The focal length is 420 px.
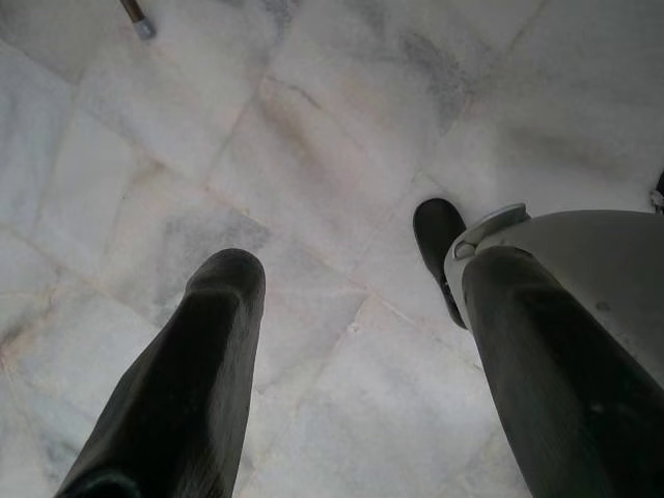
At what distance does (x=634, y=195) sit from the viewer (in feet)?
1.787

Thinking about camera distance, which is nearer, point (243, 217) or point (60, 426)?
point (243, 217)

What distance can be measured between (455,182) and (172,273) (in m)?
0.450

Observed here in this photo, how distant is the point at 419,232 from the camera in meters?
0.575

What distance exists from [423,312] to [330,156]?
26.1 cm

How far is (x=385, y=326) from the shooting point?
615 millimetres

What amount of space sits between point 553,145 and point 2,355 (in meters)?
0.955

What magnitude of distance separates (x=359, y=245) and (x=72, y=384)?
555mm

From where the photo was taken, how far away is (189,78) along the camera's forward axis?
0.621m

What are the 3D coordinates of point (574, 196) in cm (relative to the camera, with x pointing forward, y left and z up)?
(55.6, -31.8, 6.8)

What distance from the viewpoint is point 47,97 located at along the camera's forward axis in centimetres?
66.6

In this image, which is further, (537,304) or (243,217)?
(243,217)

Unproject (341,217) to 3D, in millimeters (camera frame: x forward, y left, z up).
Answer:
(608, -10, 44)

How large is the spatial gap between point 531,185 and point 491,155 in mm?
67

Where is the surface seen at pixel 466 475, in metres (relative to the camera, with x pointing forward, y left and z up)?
(0.619, -0.195, -0.338)

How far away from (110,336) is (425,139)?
0.591 meters

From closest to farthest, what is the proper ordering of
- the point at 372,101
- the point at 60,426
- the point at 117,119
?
1. the point at 372,101
2. the point at 117,119
3. the point at 60,426

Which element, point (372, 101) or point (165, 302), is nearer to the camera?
point (372, 101)

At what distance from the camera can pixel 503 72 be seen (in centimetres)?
55.2

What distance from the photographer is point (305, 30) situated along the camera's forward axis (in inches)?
23.06

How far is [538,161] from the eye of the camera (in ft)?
1.830

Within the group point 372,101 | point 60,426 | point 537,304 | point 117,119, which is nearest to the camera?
point 537,304

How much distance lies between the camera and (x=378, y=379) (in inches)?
24.61
